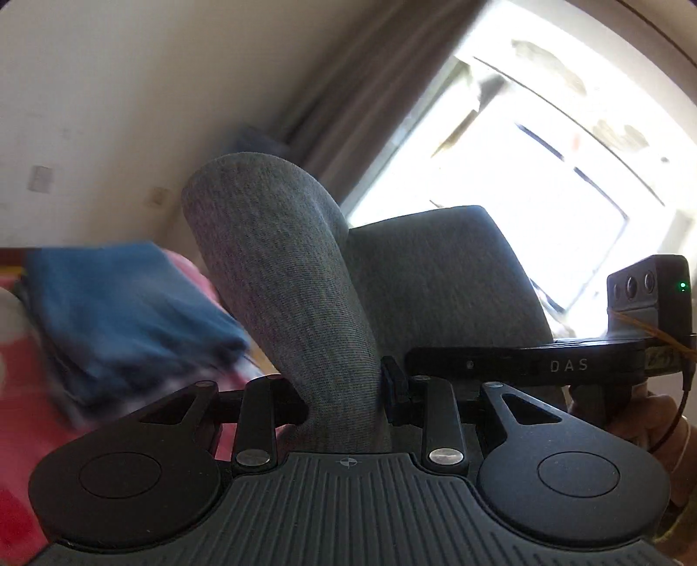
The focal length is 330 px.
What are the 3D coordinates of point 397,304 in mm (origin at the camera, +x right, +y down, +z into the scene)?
(27, 11, 181)

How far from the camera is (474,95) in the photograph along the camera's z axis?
5.639 feet

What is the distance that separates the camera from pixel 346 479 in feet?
0.192

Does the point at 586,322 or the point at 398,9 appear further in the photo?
the point at 586,322

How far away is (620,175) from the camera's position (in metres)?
1.855

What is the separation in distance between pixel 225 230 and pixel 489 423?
0.355 ft

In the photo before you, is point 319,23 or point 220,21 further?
point 319,23

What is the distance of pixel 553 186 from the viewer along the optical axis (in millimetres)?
2231

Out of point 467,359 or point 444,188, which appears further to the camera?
point 444,188

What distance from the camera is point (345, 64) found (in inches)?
44.70

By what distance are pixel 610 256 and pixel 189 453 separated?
312.5 cm

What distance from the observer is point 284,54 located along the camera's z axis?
101.9 centimetres

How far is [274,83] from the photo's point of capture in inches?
43.52

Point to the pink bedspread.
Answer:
(26,435)

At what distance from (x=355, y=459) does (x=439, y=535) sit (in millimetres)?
27

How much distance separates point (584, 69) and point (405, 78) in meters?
1.790

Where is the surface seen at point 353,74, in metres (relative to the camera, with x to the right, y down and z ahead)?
(0.012, -0.856, 1.144)

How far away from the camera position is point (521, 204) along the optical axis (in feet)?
7.749
